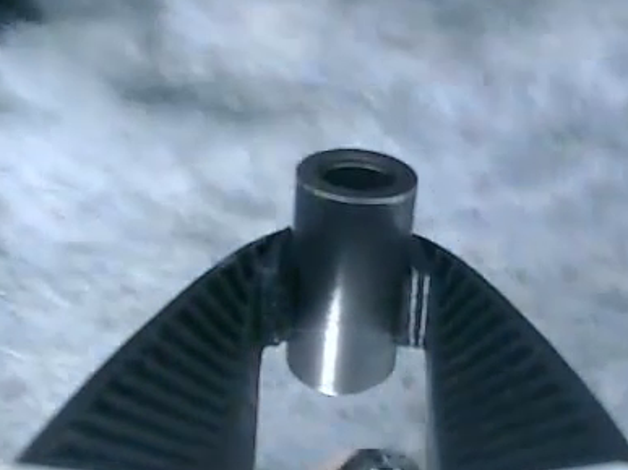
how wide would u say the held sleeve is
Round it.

about 0.02 m

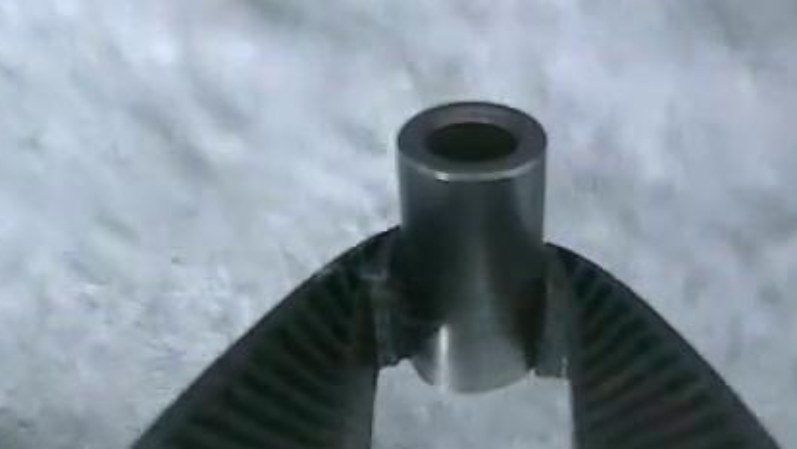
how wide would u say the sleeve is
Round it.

about 0.02 m

